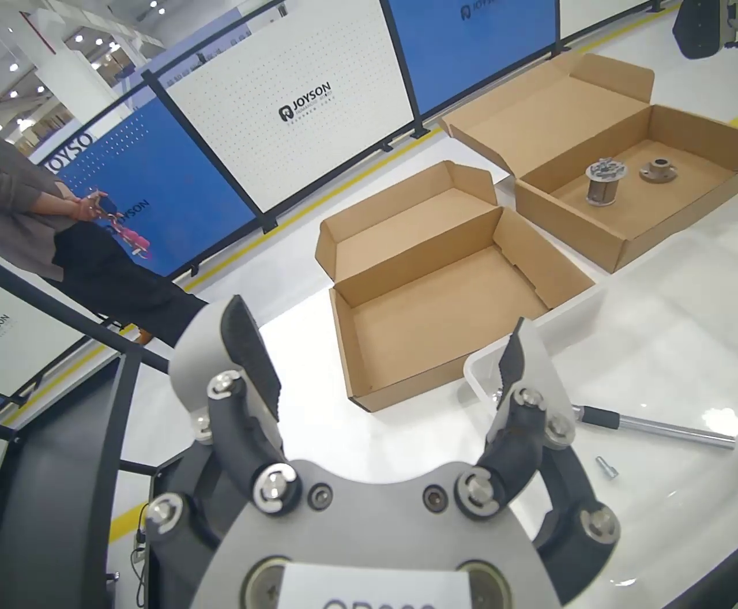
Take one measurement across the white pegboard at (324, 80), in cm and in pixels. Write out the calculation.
Physical size ≈ 133.8 cm
Edges: (214, 149), (390, 39)
Size in pixels = sqrt((390 - 214)^2 + (149 - 39)^2) = 208 px
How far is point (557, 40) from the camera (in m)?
1.975
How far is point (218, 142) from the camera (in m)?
1.676
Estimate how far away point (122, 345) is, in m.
0.435
